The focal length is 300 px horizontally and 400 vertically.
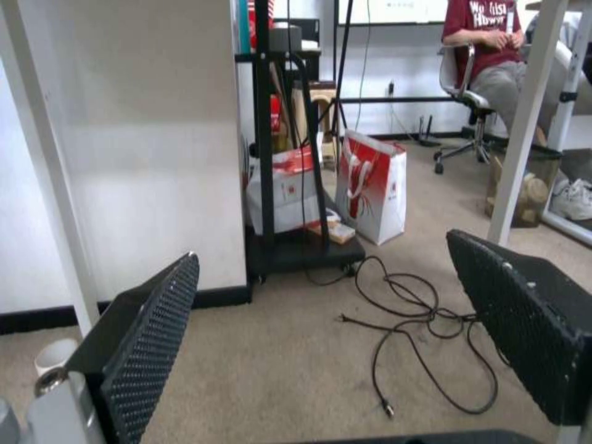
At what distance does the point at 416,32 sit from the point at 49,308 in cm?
304.5

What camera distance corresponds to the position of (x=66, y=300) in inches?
33.25

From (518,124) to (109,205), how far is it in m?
1.148

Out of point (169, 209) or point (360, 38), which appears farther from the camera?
point (360, 38)

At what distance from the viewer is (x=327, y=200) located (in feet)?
4.742

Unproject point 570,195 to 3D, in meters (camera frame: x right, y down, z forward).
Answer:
(1.344, -0.107, 1.458)

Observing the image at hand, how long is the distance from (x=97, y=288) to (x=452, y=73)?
2250mm

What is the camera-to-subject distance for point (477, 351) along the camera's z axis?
2.593ft

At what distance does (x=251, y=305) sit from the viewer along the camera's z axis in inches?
37.06

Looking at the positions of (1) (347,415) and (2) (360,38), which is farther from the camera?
(2) (360,38)

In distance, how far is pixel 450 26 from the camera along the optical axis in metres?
1.959

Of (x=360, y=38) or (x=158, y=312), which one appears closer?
(x=158, y=312)

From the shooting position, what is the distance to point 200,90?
752mm

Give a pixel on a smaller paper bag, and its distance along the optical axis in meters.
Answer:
(373, 185), 1.227 meters

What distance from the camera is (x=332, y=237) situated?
3.611 feet

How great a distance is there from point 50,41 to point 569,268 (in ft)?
5.640

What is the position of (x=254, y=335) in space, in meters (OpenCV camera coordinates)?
(-0.119, 0.235, 0.839)

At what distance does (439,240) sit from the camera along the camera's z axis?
1.307 metres
